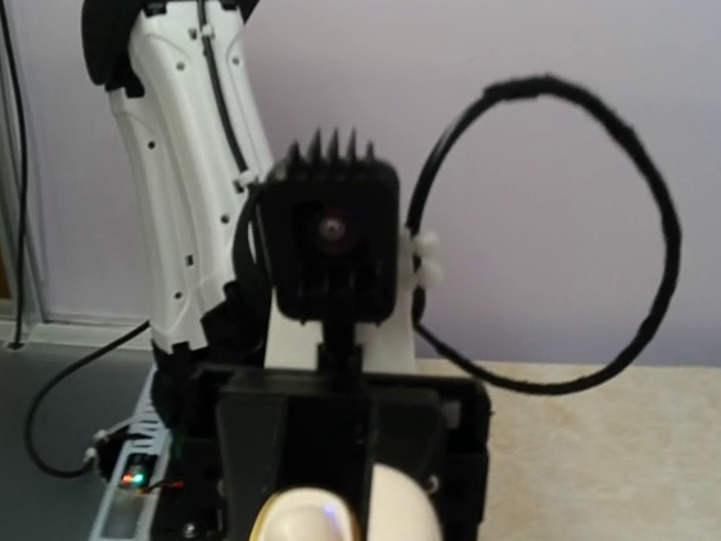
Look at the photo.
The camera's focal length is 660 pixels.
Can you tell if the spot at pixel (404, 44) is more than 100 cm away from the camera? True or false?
false

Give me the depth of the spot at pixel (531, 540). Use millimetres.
That's 521 mm.

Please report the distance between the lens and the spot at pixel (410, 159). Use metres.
Looks like 0.673 m.

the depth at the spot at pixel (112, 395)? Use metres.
Looks like 0.646 m.

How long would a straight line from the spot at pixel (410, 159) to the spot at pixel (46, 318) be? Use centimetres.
Just about 46.6 cm.

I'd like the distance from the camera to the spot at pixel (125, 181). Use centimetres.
About 67.3 cm from the camera.

